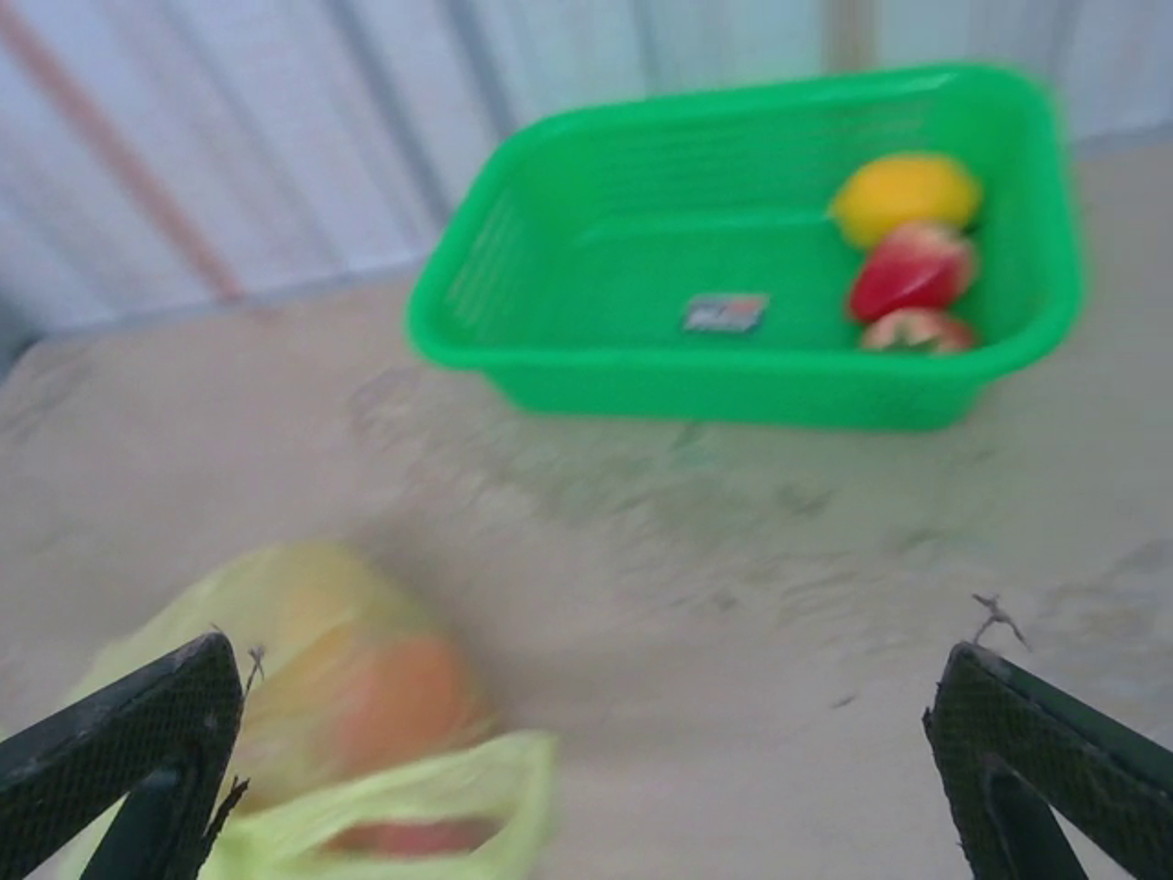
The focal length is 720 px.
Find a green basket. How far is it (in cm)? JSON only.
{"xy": [552, 303], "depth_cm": 57.5}
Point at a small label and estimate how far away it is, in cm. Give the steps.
Position in the image: (724, 312)
Edge pixels: (688, 313), (761, 313)
Span in the image = 761 − 688 = 73 px
True span ≈ 5.2 cm
Distance from the camera = focal length × true span ÷ span in the image = 720 × 5.2 ÷ 73 = 51.3 cm
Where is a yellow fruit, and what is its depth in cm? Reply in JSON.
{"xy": [908, 193], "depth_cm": 46.0}
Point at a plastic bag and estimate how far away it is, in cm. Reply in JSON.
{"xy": [277, 633], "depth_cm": 31.4}
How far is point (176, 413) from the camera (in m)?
0.64
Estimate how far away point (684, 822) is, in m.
0.33
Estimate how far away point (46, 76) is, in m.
0.58
